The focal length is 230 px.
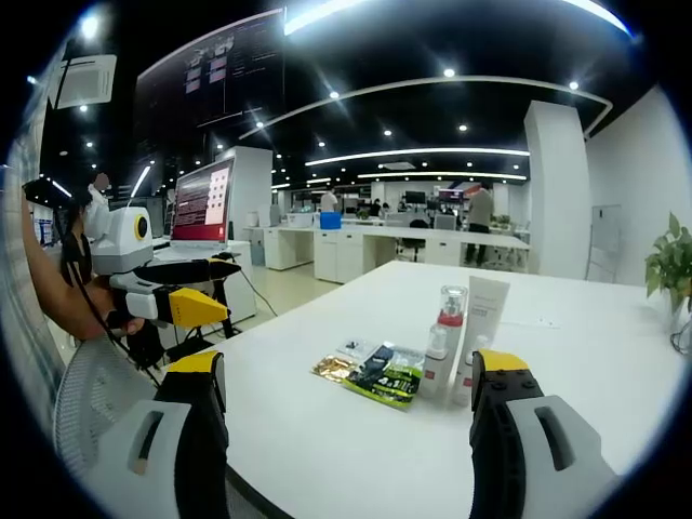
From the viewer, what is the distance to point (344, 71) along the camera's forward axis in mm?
2229

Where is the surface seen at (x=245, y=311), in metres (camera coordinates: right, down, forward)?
(-0.997, 0.546, 2.026)

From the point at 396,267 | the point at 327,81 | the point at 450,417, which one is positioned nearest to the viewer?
the point at 450,417

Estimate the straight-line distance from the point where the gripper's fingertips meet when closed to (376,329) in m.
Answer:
0.404

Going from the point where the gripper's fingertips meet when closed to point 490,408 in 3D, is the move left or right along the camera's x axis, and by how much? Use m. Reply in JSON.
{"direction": "right", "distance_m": 0.038}

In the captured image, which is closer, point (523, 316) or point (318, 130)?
point (523, 316)

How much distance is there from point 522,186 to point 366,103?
15.248ft

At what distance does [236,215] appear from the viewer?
4275mm

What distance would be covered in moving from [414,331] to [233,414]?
16.10 inches

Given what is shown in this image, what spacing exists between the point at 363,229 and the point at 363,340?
8.795 feet

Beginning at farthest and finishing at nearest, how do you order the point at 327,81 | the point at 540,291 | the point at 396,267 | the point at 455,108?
the point at 455,108 → the point at 327,81 → the point at 396,267 → the point at 540,291

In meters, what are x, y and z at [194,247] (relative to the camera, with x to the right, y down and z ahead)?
(-0.435, -0.025, 0.539)

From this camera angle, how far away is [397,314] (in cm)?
58.5

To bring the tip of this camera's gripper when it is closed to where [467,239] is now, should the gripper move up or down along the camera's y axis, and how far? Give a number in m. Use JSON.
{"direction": "up", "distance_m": 0.241}

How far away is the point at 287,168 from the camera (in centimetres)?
528.6

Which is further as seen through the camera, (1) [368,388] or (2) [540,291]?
(2) [540,291]

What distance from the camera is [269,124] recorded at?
11.628ft

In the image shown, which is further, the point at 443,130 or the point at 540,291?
the point at 443,130

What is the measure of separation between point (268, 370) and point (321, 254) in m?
2.815

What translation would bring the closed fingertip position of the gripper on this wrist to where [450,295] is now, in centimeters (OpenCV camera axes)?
(13.0, 0.0, 16.4)

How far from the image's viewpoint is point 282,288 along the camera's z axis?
286.9 centimetres

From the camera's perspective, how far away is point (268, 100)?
0.438 metres

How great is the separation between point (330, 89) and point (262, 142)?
8.465ft

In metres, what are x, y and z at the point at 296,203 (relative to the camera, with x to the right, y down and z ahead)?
(-1.249, -1.265, 5.354)

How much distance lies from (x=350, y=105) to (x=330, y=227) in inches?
86.51

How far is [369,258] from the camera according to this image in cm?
297.5

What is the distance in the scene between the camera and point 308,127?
4150mm
